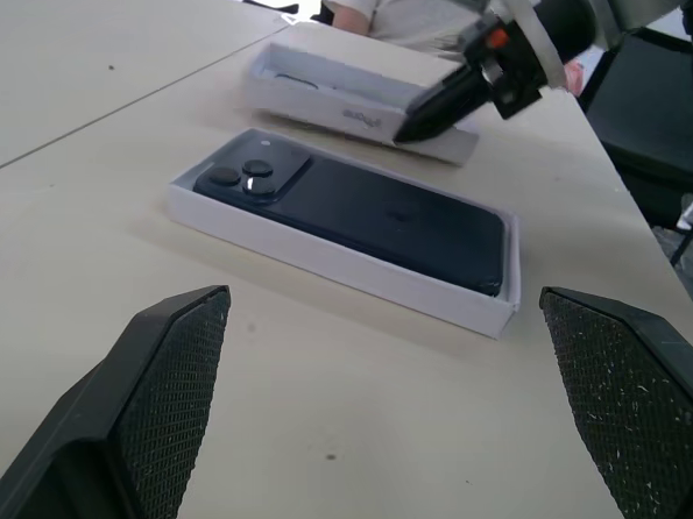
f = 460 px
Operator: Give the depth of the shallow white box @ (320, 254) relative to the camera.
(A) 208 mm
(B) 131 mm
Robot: (A) 208 mm
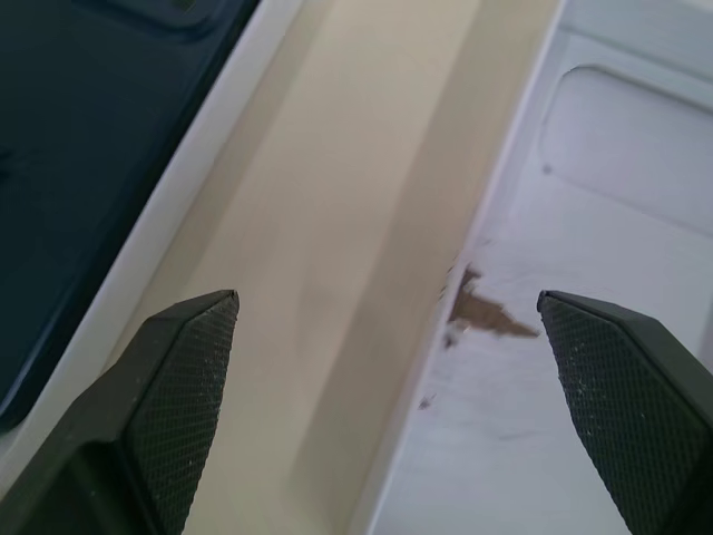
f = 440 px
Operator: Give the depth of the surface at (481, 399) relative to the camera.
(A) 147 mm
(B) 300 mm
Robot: (A) 147 mm
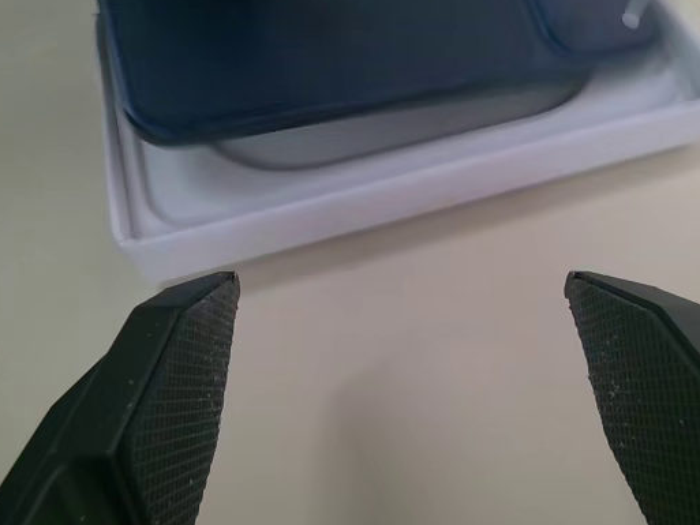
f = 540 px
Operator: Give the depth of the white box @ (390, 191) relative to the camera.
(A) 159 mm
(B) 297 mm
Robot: (A) 159 mm
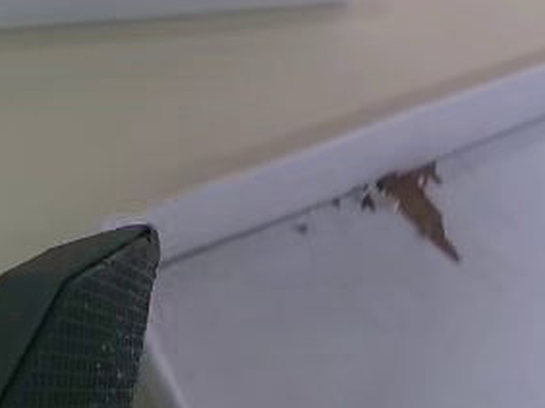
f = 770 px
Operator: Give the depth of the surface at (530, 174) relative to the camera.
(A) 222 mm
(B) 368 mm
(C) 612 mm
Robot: (A) 222 mm
